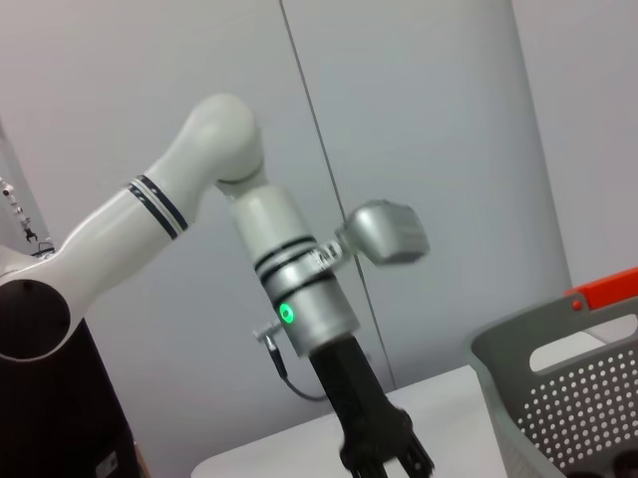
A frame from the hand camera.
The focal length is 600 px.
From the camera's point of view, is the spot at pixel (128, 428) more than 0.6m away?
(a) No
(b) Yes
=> (b)
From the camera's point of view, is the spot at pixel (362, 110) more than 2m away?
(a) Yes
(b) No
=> (b)
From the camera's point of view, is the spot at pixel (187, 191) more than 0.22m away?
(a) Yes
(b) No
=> (a)
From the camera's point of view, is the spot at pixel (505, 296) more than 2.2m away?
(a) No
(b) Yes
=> (a)
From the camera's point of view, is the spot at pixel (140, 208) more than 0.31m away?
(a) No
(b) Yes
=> (b)
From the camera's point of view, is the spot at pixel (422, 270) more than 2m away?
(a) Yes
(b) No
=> (b)
